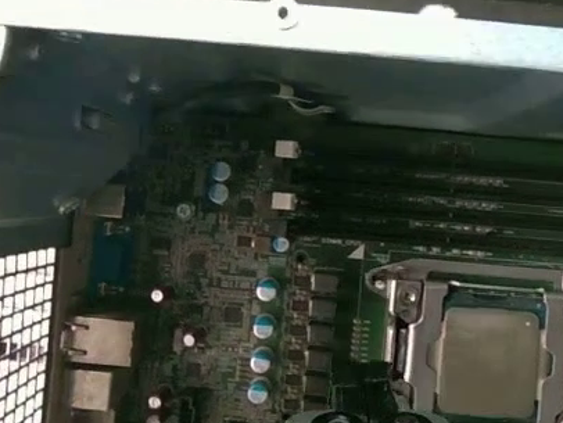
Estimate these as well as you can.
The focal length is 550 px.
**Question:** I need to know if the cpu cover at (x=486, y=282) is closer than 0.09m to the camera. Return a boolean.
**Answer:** false

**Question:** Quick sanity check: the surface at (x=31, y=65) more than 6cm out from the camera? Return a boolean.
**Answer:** true

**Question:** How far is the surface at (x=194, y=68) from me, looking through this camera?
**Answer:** 16.1cm

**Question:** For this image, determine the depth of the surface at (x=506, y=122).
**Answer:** 19.4cm

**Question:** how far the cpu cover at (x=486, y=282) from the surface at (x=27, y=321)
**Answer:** 17.0cm

